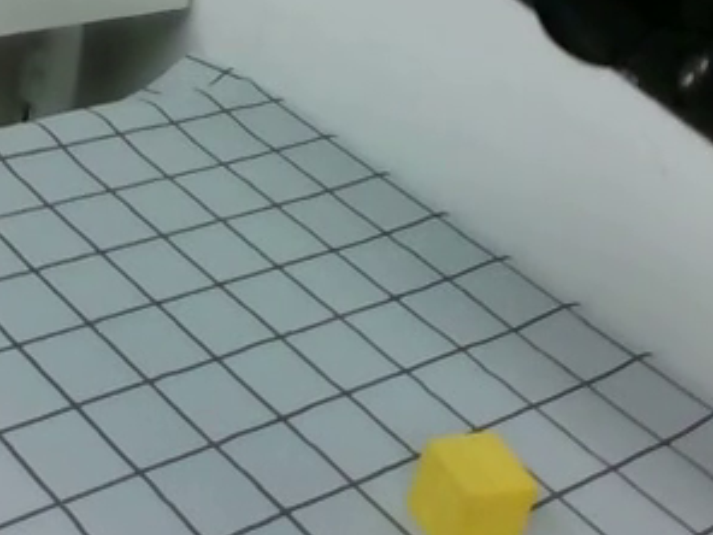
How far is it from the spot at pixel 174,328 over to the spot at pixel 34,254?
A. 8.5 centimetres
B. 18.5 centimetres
A
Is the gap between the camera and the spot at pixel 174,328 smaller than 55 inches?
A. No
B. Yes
B
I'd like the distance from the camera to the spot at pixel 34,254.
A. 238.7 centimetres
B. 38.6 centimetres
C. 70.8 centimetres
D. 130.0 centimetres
C
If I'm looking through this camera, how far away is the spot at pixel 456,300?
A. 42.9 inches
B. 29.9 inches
B
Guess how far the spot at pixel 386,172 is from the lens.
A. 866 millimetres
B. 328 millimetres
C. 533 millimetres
A
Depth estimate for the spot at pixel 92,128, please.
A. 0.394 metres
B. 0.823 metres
B
